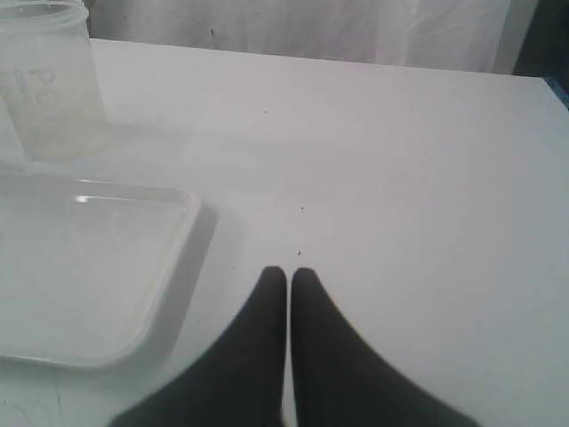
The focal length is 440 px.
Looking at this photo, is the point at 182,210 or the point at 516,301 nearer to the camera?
the point at 516,301

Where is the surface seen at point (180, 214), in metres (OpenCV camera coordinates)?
(-0.091, 0.019, 0.388)

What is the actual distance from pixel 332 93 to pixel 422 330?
1.309 feet

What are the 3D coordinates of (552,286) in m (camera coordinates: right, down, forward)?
(0.201, 0.070, 0.331)

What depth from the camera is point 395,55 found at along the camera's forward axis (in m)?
0.73

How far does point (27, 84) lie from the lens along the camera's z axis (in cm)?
39.9

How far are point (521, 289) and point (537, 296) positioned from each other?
0.01 meters

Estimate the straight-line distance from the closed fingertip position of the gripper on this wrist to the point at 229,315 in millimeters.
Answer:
193

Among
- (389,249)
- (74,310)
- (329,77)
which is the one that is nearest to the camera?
(74,310)

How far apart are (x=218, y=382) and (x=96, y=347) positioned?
248 mm

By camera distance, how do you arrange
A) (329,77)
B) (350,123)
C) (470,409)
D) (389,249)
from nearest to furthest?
(470,409)
(389,249)
(350,123)
(329,77)

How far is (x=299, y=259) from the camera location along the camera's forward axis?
1.141ft

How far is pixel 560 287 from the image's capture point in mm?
331

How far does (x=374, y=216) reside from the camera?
39.4cm

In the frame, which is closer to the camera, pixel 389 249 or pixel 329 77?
pixel 389 249

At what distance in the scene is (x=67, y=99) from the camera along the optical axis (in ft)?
1.40

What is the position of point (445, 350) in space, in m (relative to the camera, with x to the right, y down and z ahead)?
(0.104, 0.101, 0.284)

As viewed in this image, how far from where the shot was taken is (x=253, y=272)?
335 mm

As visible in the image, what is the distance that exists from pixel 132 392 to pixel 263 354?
217 mm

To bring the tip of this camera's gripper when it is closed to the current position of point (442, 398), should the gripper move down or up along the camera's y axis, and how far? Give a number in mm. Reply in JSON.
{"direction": "down", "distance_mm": 86}

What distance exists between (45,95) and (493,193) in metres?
0.43

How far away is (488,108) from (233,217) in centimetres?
40.1

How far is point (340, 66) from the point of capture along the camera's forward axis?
2.333 feet

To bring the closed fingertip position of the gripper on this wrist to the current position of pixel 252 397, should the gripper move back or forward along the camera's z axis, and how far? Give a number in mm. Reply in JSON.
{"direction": "back", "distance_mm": 57}

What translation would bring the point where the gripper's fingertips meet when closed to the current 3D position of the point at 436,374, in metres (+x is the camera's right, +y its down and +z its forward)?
(0.092, 0.077, 0.150)

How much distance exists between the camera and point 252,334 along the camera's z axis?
0.08 metres

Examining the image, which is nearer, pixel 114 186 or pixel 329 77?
pixel 114 186
